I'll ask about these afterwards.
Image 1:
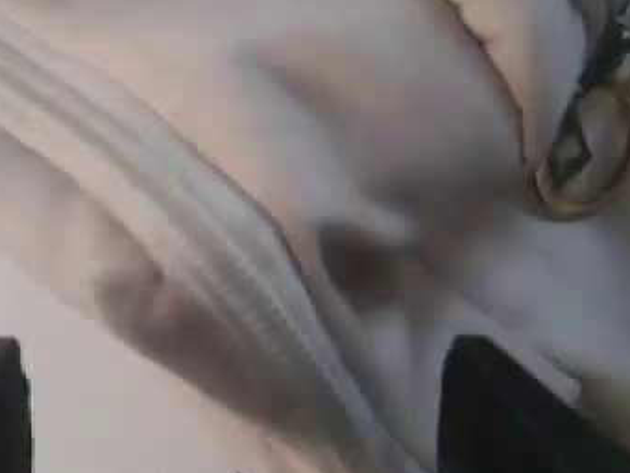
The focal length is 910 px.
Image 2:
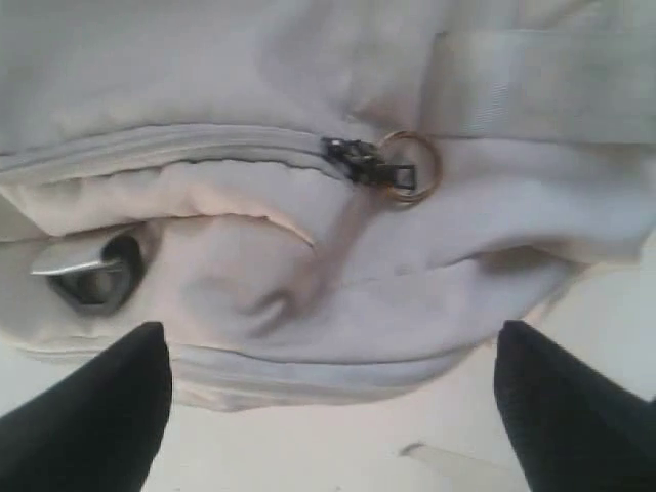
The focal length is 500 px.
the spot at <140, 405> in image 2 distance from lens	102mm
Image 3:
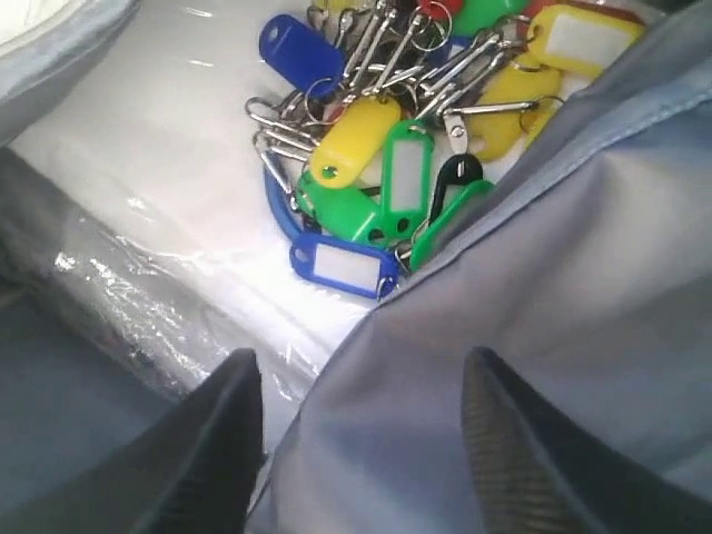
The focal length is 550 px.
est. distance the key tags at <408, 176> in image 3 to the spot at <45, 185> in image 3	162mm
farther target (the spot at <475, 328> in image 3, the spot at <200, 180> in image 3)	the spot at <200, 180> in image 3
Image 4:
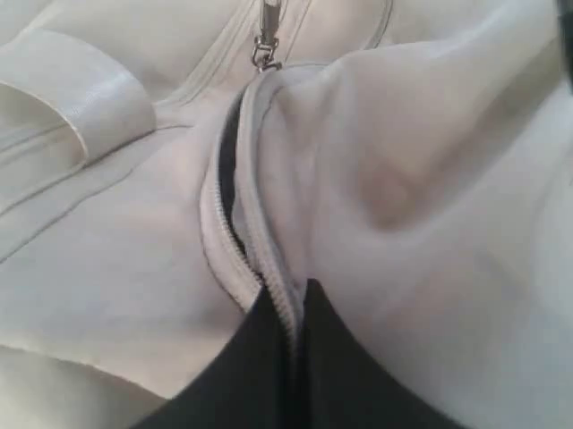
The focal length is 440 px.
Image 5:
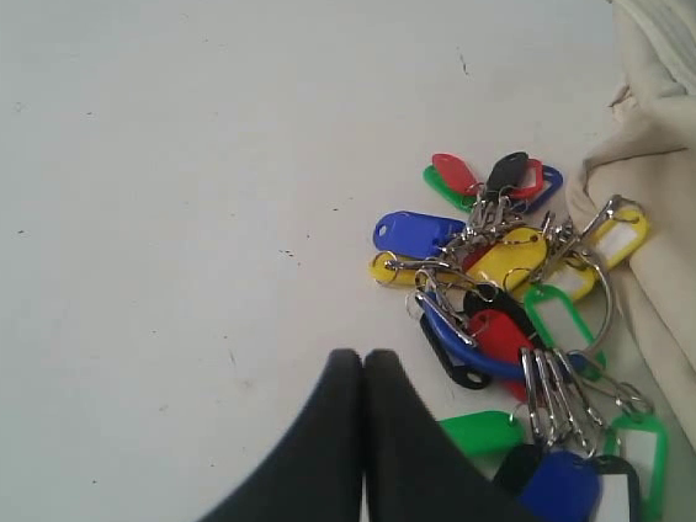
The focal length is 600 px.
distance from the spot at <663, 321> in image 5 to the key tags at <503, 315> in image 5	67mm
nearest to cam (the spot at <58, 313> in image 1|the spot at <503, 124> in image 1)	the spot at <503, 124> in image 1
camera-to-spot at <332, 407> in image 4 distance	64mm
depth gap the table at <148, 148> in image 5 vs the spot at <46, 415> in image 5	131mm
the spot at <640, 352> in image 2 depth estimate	262mm
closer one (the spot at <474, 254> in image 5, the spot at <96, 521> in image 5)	the spot at <96, 521> in image 5
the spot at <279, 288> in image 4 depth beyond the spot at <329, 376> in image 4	34mm
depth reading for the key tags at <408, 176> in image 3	223mm
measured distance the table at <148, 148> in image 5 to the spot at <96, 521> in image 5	237mm
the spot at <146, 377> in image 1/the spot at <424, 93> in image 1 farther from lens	the spot at <146, 377> in image 1
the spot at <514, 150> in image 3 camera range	222mm
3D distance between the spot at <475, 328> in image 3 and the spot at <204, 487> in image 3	129mm
